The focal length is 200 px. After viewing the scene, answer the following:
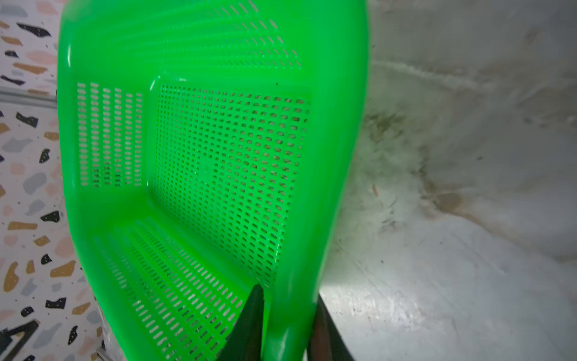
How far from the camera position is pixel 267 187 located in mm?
182

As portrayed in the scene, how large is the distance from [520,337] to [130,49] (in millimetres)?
394

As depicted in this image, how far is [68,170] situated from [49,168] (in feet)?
1.854

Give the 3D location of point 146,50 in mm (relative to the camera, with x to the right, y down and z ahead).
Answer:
(-152, -131, 221)

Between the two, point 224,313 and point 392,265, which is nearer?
point 392,265

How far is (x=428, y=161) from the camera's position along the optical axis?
128mm

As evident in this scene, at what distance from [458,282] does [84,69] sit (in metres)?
0.393

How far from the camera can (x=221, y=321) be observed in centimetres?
16.3

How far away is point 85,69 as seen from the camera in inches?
9.08

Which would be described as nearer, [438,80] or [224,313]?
[438,80]

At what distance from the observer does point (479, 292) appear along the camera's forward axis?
0.119 metres

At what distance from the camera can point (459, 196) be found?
12.1 cm

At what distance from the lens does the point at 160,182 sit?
29.4cm

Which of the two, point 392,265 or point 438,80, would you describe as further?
point 392,265

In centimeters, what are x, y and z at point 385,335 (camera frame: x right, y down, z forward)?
(7.5, 10.8, 15.0)

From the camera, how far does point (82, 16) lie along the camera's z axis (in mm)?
187

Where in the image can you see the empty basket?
(328, 157)

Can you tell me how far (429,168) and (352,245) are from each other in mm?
74
